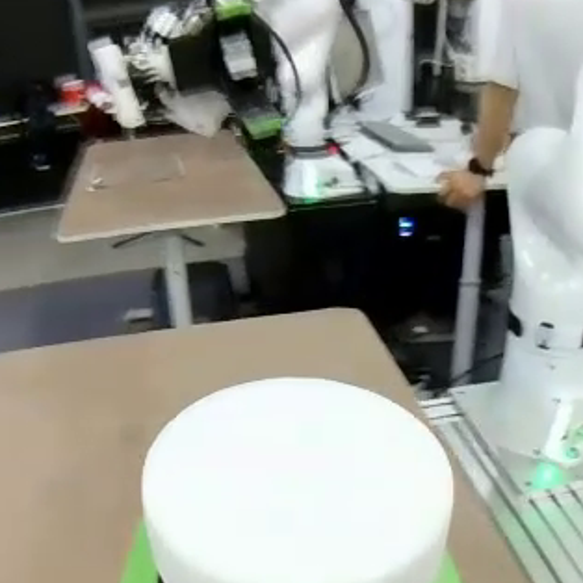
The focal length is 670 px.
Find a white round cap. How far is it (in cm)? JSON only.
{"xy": [297, 496], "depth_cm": 10.4}
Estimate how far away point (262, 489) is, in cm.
10.6
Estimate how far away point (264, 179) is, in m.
1.911
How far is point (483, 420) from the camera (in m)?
0.880
